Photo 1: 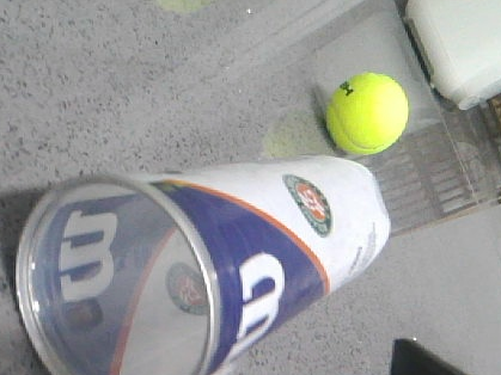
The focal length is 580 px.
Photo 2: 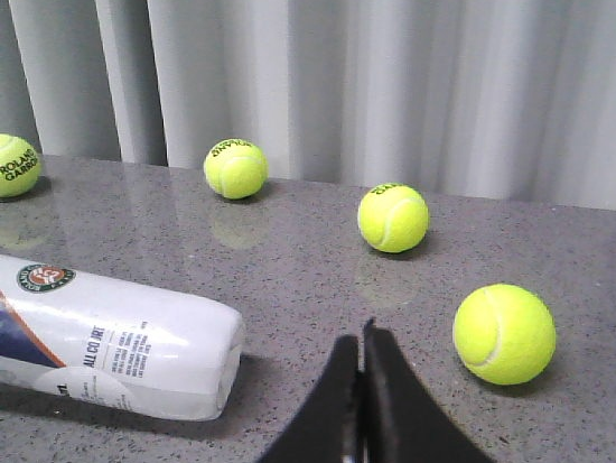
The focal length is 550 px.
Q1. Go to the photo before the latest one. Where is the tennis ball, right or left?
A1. right

